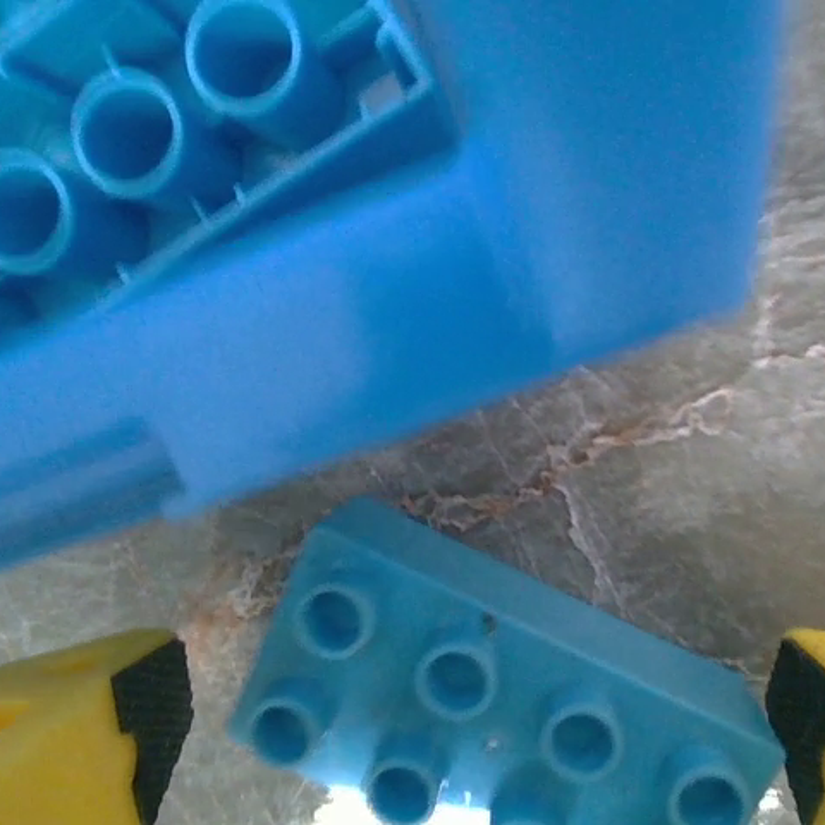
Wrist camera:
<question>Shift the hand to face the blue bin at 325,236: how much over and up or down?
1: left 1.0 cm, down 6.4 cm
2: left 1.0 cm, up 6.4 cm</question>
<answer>2</answer>
